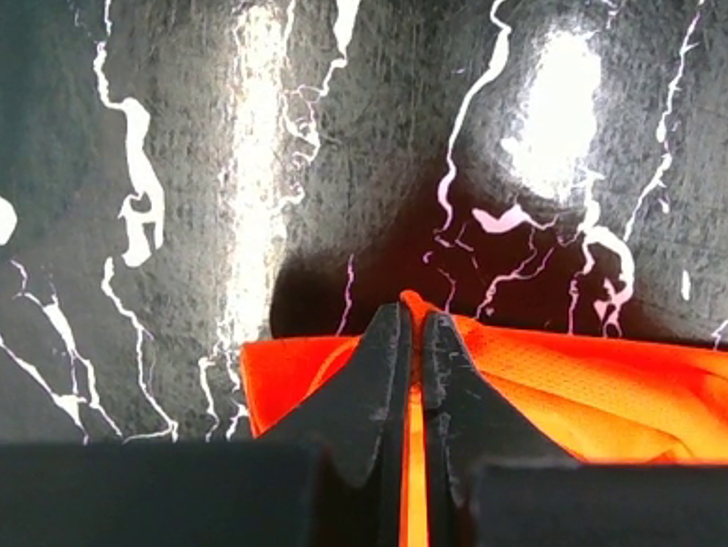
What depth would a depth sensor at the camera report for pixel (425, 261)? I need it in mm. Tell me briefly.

Close to 224 mm.

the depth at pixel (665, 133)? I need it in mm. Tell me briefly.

Maybe 199 mm.

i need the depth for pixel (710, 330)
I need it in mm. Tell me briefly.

About 224 mm from the camera.

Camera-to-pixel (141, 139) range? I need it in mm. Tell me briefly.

216 mm.

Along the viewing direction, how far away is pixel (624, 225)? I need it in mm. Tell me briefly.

Looks like 212 mm.

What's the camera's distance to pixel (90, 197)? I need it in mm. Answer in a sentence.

It's 225 mm away.

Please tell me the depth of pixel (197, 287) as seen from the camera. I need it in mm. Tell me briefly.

Roughly 235 mm.

